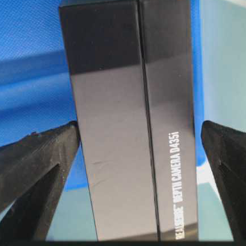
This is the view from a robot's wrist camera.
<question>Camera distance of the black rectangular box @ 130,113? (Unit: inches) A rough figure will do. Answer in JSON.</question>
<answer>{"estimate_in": 6}</answer>
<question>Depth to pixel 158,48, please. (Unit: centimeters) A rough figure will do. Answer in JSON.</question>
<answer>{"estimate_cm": 14}</answer>
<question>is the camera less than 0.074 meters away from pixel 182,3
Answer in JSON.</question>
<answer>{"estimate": false}</answer>
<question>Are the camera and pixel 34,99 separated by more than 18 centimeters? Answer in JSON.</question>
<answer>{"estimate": true}</answer>
